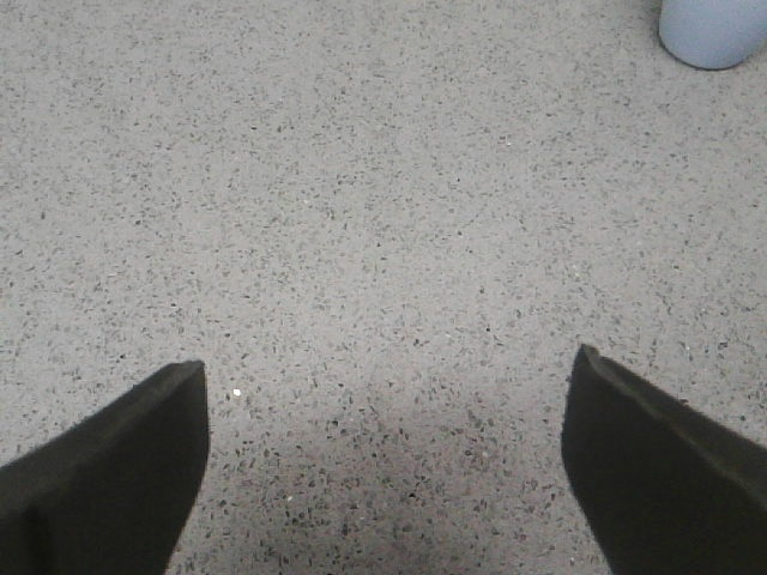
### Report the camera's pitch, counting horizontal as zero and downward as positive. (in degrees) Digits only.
65

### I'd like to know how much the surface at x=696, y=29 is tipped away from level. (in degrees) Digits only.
89

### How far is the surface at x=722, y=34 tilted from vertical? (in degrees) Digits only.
0

